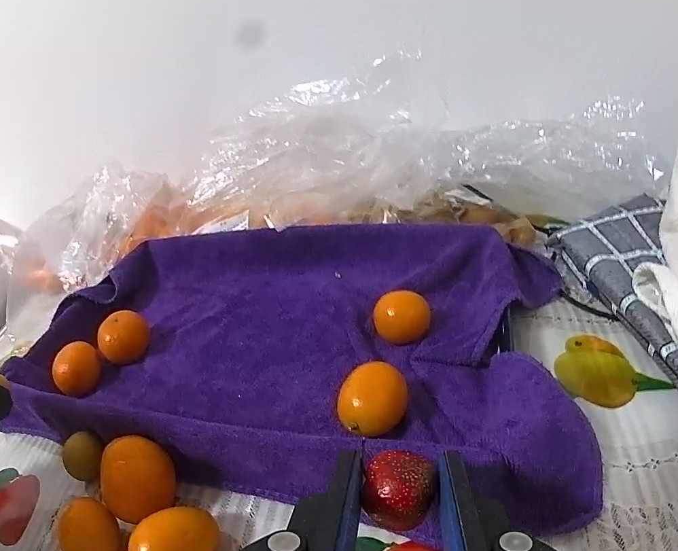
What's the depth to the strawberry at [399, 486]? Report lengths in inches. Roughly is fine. 4 inches
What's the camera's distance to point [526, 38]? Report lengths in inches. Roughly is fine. 13 inches
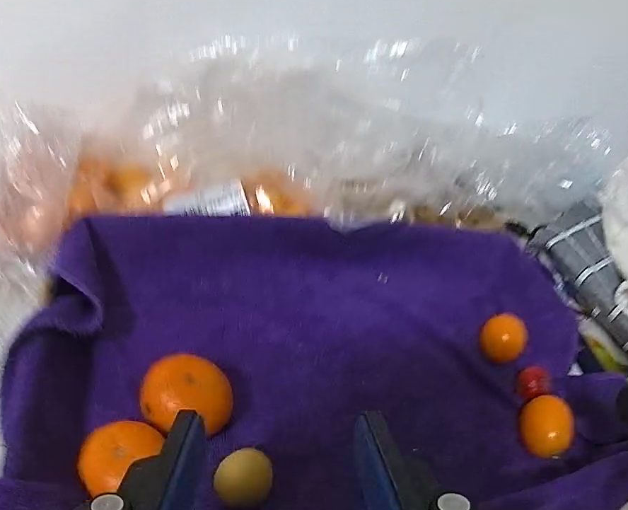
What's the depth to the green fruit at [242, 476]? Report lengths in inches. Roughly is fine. 6 inches
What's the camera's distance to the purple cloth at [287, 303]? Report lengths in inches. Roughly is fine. 11 inches
